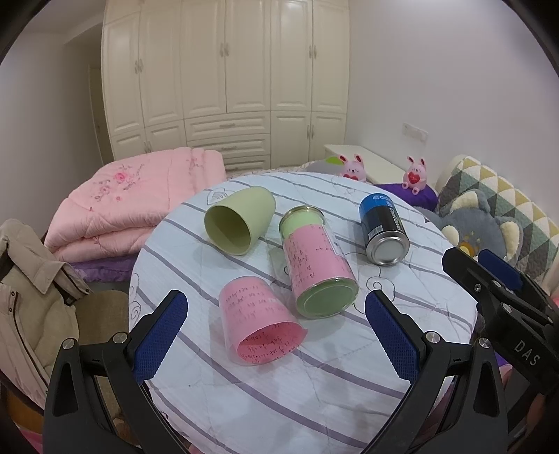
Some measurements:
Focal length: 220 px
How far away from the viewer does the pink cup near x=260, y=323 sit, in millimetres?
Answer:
Estimated at 152 millimetres.
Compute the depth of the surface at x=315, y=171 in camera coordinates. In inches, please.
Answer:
The surface at x=315, y=171 sits about 53.4 inches away.
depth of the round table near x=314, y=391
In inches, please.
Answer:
Roughly 5.9 inches from the viewpoint.
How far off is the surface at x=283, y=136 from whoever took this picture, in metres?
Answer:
Depth: 1.927 metres.
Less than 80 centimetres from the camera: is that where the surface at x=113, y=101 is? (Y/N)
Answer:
N
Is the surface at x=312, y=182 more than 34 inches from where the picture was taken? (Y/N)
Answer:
N
